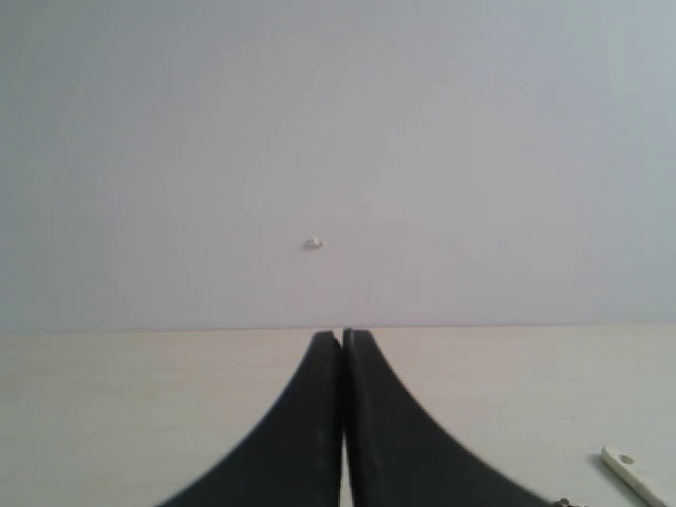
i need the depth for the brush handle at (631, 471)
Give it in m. approximately 0.484 m
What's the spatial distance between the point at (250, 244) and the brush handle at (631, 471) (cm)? approximately 47.4 cm
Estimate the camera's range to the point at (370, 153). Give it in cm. approximately 66.9 cm
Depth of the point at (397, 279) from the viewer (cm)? approximately 73.6 cm
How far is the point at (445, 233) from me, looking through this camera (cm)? approximately 72.9 cm
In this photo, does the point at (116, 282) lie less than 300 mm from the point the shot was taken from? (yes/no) no
